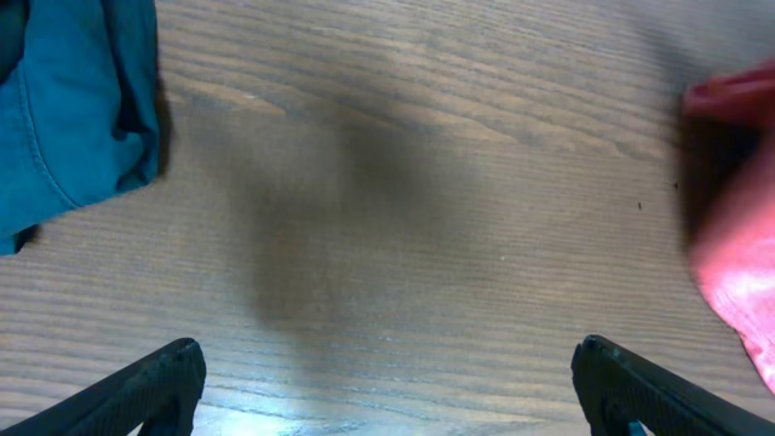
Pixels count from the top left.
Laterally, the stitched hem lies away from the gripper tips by 16.2 cm left.
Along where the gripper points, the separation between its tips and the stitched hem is 10.3 cm.
